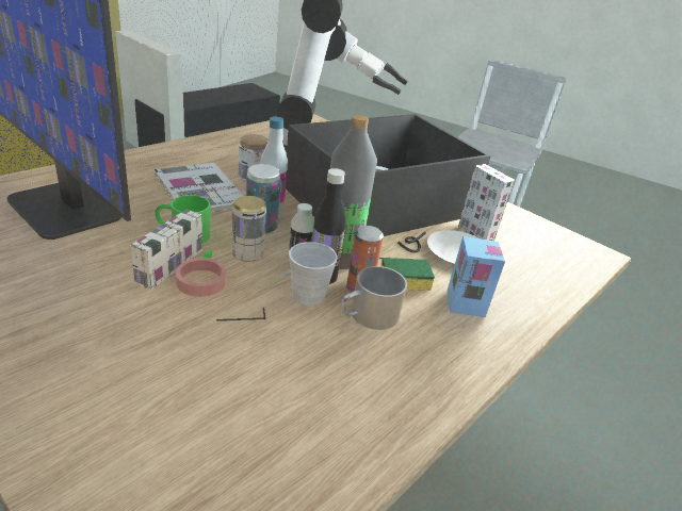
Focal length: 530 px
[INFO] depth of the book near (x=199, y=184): 4 feet
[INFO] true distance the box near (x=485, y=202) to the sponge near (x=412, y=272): 1 foot
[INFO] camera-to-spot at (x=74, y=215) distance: 4 feet
